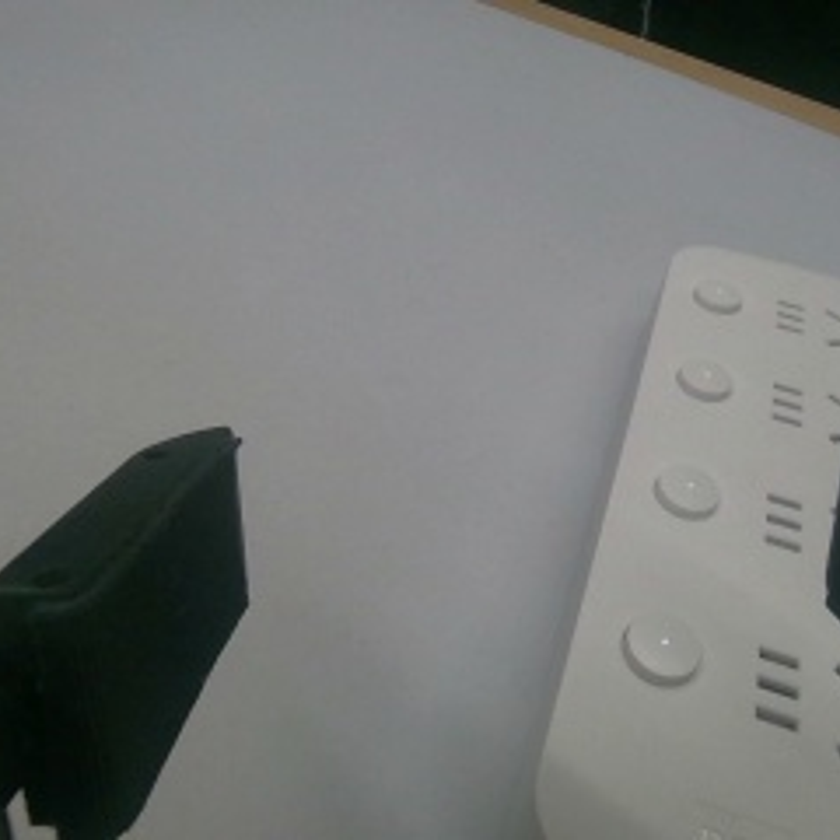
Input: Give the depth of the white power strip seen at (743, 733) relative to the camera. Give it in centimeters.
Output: 12.6 centimeters
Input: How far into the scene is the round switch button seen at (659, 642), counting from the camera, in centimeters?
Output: 13.6 centimeters
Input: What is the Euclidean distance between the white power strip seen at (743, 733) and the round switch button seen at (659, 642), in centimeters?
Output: 2.0 centimeters
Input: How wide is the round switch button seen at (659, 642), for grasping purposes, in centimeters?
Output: 1.4 centimeters
